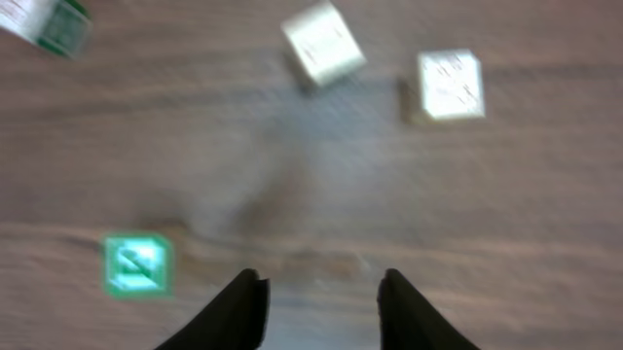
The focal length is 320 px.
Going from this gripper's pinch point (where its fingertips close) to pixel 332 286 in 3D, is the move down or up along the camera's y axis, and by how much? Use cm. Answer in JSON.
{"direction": "down", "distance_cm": 3.3}

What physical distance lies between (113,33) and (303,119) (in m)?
0.120

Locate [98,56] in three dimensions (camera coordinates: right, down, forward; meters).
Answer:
(-0.123, -0.068, 0.180)

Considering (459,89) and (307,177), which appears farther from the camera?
(307,177)

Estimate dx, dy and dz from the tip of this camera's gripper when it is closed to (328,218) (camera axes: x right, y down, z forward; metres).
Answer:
(0.011, -0.008, 0.095)

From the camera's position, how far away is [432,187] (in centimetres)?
19.3

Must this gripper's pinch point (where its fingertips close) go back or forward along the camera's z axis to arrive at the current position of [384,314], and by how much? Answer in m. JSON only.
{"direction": "back", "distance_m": 0.026}

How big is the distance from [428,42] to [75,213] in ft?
0.762

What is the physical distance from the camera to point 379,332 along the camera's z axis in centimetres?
7.5

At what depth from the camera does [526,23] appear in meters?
0.195

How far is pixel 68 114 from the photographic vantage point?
7.07 inches

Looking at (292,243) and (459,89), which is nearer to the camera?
(459,89)

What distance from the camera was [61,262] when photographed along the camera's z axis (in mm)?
181

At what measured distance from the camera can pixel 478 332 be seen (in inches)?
7.76

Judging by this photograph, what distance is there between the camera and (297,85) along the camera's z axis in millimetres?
187

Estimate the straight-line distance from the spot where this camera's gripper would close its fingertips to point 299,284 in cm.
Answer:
10.0

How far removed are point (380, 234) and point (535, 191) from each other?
4.06 inches

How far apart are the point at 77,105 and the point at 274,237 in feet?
0.448

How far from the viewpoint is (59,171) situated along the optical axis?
0.180 m

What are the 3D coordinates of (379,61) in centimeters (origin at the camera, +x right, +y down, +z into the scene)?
(4.0, -6.9, 19.0)

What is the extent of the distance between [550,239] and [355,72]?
16.2cm

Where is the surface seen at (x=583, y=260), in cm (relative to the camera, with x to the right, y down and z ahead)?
(17.4, 5.4, 20.0)

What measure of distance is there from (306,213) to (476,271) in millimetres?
113

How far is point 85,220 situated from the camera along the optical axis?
0.595ft
